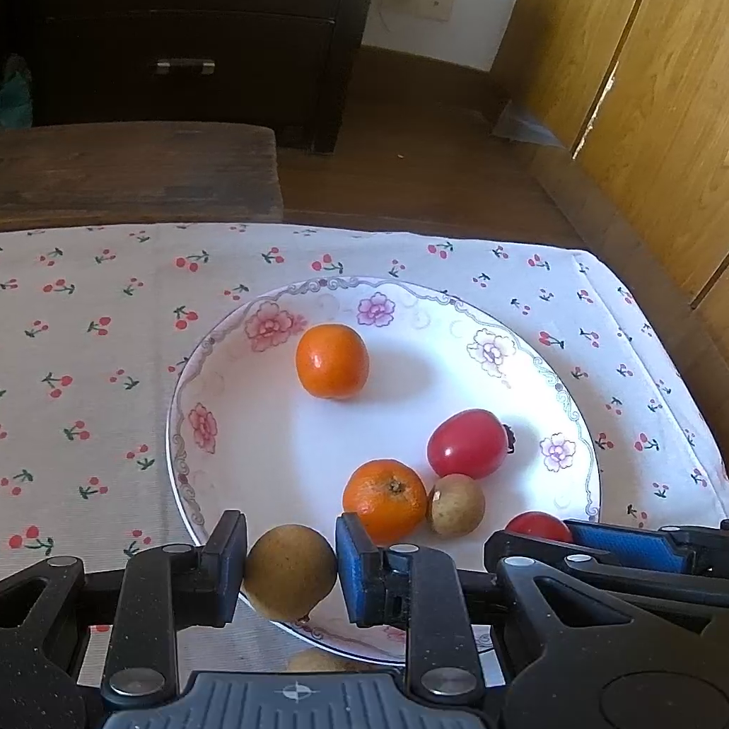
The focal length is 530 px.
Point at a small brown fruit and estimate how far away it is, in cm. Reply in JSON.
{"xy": [455, 505], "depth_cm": 19.7}
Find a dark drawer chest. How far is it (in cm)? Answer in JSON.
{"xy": [192, 18], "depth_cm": 64.6}
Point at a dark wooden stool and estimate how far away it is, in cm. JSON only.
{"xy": [107, 173], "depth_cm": 35.1}
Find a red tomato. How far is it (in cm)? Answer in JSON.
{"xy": [468, 443], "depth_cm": 21.4}
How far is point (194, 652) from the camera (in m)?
0.178
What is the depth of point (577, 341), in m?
0.307
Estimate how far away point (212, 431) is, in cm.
21.5
